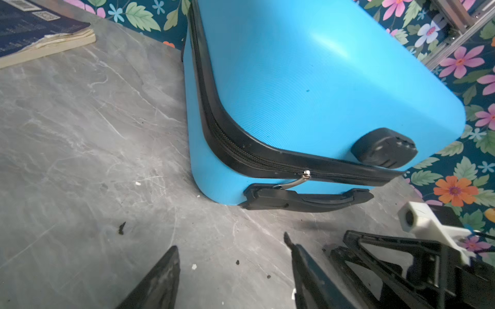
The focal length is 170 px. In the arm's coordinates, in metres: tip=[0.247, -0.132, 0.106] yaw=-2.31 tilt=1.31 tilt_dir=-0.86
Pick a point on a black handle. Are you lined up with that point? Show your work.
Black handle: at (305, 199)
Where the gripper would land, going straight down: (192, 292)
Error right in the image ≈ 0.101 m
Error up in the image ≈ 0.080 m
Image right, in the arm's axes = (cos(yaw), sin(yaw)) = (cos(-2.31), sin(-2.31)) = (-0.674, -0.739)
Image up, in the arm's axes = (-sin(yaw), cos(yaw)) = (0.739, -0.674)
Move = error right × image right + error up × image up = 0.101 × (-0.674, -0.739) + 0.080 × (0.739, -0.674) = (-0.009, -0.129) m
Goal = tip + move = (0.247, -0.132) + (-0.009, -0.129) = (0.238, -0.261) m
Length of the move = √((-0.009)² + (-0.129)²) = 0.129 m
Lined up (within 0.02 m)? 0.129 ≥ 0.02, so no
